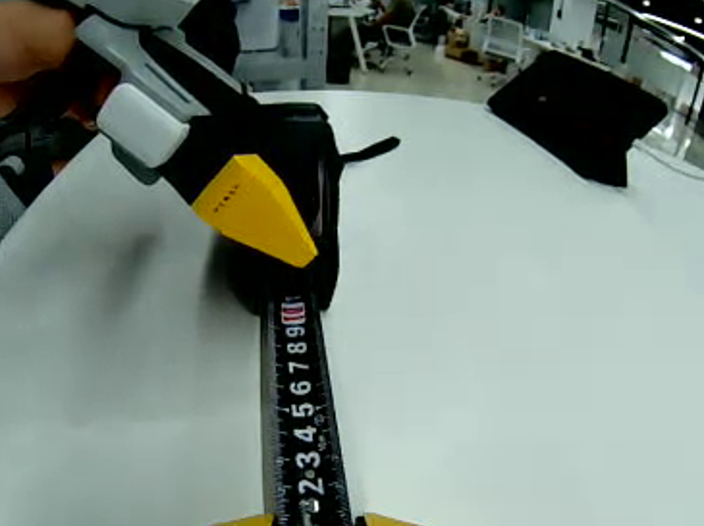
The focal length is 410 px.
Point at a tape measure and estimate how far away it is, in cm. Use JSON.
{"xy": [307, 490], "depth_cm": 11.6}
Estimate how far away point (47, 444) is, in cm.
14.0
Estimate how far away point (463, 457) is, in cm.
14.7
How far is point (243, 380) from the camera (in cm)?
17.1
